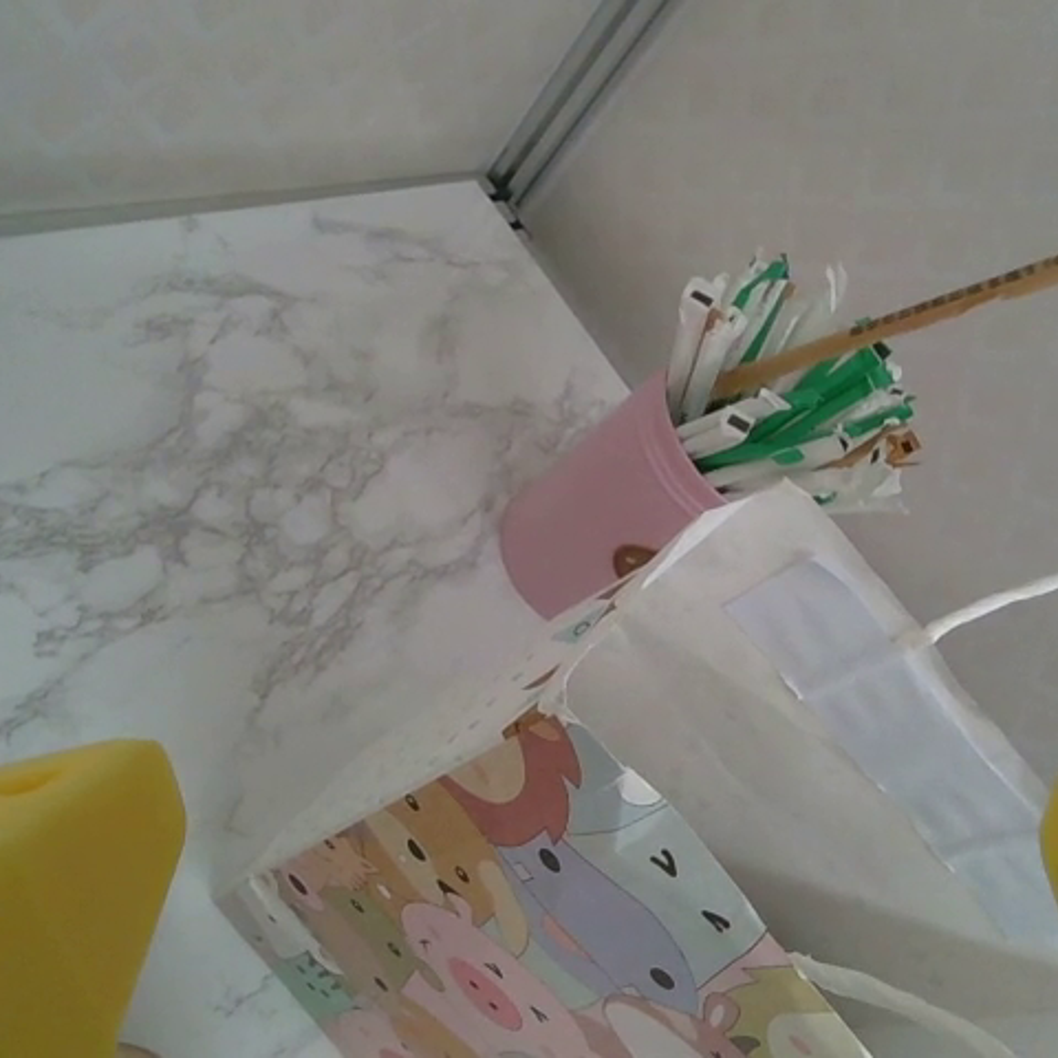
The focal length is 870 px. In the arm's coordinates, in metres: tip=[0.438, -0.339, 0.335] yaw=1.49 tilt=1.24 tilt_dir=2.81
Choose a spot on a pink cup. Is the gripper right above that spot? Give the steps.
Pink cup: at (585, 494)
Where the gripper would land: (93, 1035)
Gap right in the picture ≈ 0.143 m
Gap up in the picture ≈ 0.260 m
Picture right, in the arm's axes = (cos(yaw), sin(yaw)) = (cos(1.49), sin(1.49)) = (0.081, 0.997)
Picture up, in the arm's axes = (-sin(yaw), cos(yaw)) = (-0.997, 0.081)
Move = gap right * picture right + gap up * picture up = 0.143 * (0.081, 0.997) + 0.260 * (-0.997, 0.081) = (-0.248, 0.164) m
Goal = tip + move = (0.438, -0.339) + (-0.248, 0.164) = (0.190, -0.175) m
Length of the move = sqrt((-0.248)^2 + 0.164^2) = 0.297 m
Lined up (within 0.02 m)? 0.297 >= 0.02, so no
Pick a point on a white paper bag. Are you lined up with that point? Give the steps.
White paper bag: at (785, 728)
Where the gripper would land: (93, 1035)
Gap right in the picture ≈ 0.151 m
Gap up in the picture ≈ 0.088 m
Picture right, in the arm's axes = (cos(yaw), sin(yaw)) = (cos(1.49), sin(1.49)) = (0.081, 0.997)
Picture up, in the arm's axes = (-sin(yaw), cos(yaw)) = (-0.997, 0.081)
Move = gap right * picture right + gap up * picture up = 0.151 * (0.081, 0.997) + 0.088 * (-0.997, 0.081) = (-0.076, 0.158) m
Goal = tip + move = (0.438, -0.339) + (-0.076, 0.158) = (0.362, -0.181) m
Length of the move = sqrt((-0.076)^2 + 0.158^2) = 0.175 m
Lined up (within 0.02 m)? 0.175 >= 0.02, so no
